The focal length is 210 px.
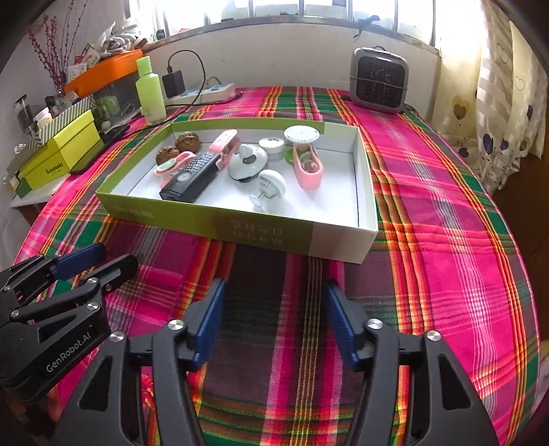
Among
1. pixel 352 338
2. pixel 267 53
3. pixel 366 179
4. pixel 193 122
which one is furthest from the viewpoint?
pixel 267 53

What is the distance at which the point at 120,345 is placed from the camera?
2.17 inches

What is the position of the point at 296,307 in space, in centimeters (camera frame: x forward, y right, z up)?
(12.0, 1.5, -4.6)

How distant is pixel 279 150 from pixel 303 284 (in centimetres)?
13.6

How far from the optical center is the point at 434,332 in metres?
0.06

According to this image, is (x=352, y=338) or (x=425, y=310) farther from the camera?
(x=425, y=310)

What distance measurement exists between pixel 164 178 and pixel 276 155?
116mm

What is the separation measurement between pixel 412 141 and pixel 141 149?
38.2cm

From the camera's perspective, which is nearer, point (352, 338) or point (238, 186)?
point (352, 338)

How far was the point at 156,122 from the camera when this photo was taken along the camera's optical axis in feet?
1.16

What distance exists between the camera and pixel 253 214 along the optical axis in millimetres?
120

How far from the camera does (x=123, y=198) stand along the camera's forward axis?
14.2 centimetres

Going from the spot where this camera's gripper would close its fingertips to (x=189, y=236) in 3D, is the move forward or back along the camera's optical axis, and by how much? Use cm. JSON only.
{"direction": "forward", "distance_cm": 2.8}

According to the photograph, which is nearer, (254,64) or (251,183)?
(251,183)

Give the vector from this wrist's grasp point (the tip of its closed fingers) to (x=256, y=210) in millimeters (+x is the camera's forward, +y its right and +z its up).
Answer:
(41, -14, 52)

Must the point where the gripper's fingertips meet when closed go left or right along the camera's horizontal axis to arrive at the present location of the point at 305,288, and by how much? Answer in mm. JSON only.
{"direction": "right", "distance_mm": 19}

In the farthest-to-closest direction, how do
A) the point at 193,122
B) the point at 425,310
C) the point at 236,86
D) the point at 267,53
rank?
the point at 236,86 → the point at 267,53 → the point at 193,122 → the point at 425,310

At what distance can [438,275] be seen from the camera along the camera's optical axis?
121mm

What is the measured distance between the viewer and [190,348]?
0.217ft

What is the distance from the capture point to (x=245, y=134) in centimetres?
23.2

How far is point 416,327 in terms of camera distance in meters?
0.10

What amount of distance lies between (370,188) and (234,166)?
0.12 meters

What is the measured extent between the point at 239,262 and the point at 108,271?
9.5 cm

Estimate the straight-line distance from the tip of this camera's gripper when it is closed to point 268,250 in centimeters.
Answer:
2.9

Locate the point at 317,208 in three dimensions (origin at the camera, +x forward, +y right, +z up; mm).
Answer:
(168, 36, 17)

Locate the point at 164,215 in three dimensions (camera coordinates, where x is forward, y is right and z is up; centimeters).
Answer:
(14.5, -8.1, 1.1)

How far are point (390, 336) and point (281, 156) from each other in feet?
0.62
